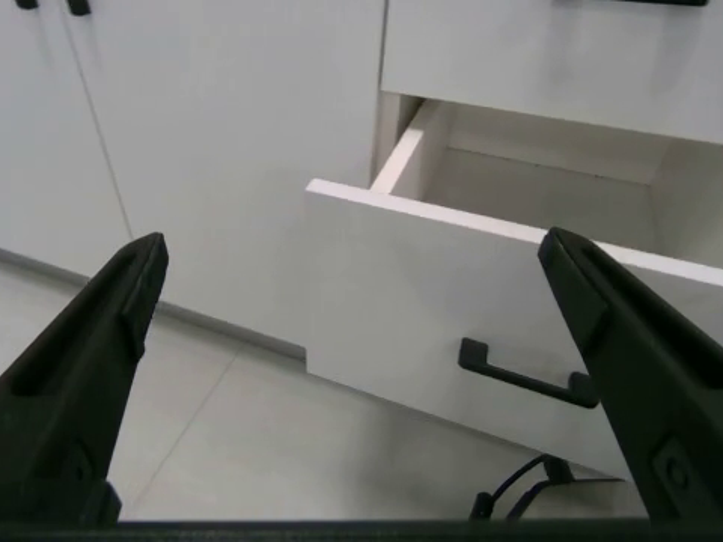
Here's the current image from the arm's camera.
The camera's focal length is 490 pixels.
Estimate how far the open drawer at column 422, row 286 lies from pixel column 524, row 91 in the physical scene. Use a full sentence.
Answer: In the real scene, pixel column 524, row 91 and the open drawer at column 422, row 286 are separated by 215 millimetres, point to point.
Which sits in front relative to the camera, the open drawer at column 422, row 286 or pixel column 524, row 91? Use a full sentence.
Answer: Weighing the open drawer at column 422, row 286 against pixel column 524, row 91 for camera distance, the nearer is the open drawer at column 422, row 286.
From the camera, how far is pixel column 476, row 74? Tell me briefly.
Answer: The camera depth at pixel column 476, row 74 is 459 millimetres.
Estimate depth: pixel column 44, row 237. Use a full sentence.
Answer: The picture puts pixel column 44, row 237 at a depth of 789 millimetres.
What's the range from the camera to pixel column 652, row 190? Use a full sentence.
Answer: The range from the camera to pixel column 652, row 190 is 674 millimetres.
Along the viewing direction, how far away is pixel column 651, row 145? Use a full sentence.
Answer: The estimated depth of pixel column 651, row 145 from the camera is 660 millimetres.
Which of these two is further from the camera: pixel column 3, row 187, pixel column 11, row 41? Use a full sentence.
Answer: Of pixel column 3, row 187 and pixel column 11, row 41, the one with the larger depth is pixel column 3, row 187.
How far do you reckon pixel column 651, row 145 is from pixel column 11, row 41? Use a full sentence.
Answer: The actual distance between pixel column 651, row 145 and pixel column 11, row 41 is close to 816 millimetres.
